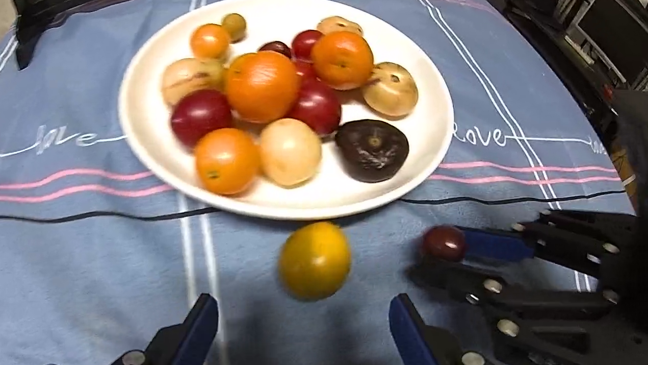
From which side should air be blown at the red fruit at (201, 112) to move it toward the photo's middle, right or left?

Left.

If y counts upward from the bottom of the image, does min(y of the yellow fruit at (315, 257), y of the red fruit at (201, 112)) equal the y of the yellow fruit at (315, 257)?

Yes.

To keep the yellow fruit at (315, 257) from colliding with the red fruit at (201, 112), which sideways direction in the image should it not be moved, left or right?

Left.

